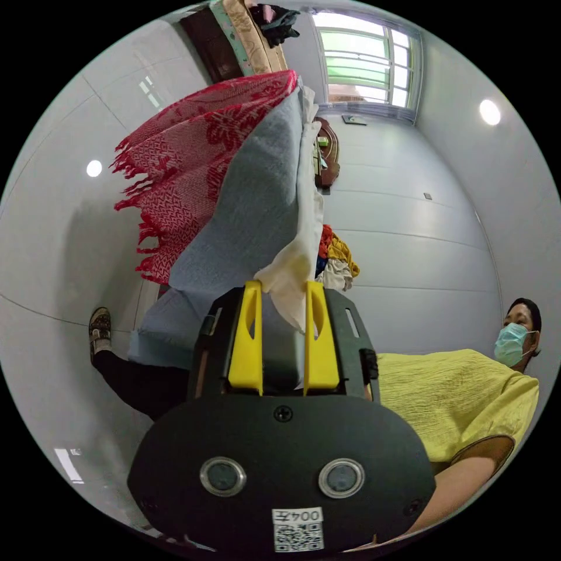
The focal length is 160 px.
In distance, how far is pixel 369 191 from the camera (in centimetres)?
193.0

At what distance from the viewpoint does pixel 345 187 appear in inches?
80.73

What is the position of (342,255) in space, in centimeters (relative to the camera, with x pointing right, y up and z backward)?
(56.2, 29.3, -150.7)

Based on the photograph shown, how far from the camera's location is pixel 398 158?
72.77 inches

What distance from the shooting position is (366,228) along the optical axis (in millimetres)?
1887

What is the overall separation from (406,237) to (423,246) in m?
0.254

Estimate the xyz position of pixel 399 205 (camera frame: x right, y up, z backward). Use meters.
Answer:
(1.586, 1.104, -1.765)

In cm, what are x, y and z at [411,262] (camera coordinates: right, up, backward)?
(154.8, 28.5, -163.5)

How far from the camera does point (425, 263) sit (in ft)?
5.127

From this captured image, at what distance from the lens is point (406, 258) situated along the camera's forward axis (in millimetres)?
1665

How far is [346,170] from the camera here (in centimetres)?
208.2

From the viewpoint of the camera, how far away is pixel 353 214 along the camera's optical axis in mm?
1964

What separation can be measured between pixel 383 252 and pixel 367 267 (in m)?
0.285

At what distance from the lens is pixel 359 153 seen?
81.18 inches

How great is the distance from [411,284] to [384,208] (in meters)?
1.059
